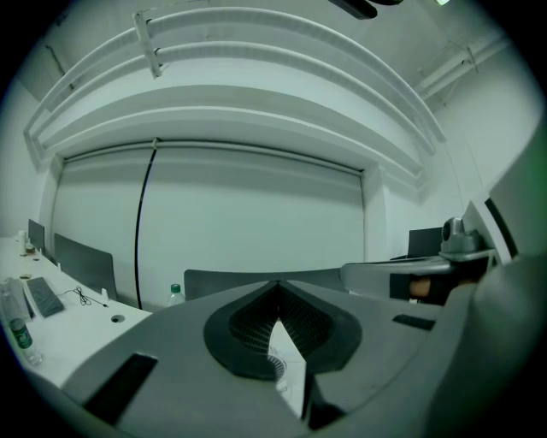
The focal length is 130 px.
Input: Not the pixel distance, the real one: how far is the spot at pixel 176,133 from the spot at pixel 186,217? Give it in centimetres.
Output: Approx. 60.2 centimetres.
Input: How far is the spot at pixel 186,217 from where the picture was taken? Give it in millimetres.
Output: Approx. 712 millimetres.
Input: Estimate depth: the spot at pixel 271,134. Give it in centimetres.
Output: Approx. 76.2 centimetres.
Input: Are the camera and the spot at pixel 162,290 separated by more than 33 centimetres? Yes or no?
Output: Yes.
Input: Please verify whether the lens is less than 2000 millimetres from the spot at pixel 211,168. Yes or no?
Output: Yes.
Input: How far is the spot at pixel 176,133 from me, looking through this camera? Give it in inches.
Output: Approx. 26.6 inches.
